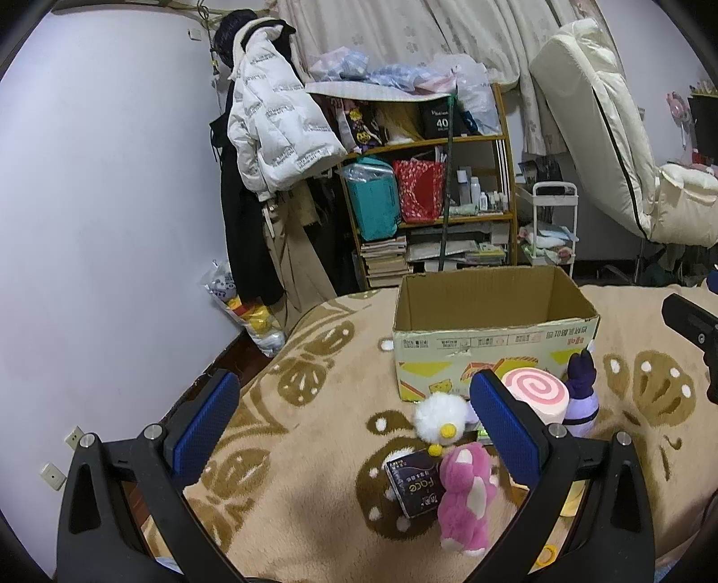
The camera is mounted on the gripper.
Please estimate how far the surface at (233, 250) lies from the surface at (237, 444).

84.7 cm

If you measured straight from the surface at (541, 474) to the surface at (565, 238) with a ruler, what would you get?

112.0 cm

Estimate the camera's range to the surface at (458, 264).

114.9 cm

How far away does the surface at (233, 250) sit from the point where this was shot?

100.9 cm

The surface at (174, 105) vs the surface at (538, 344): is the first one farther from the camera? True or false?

true

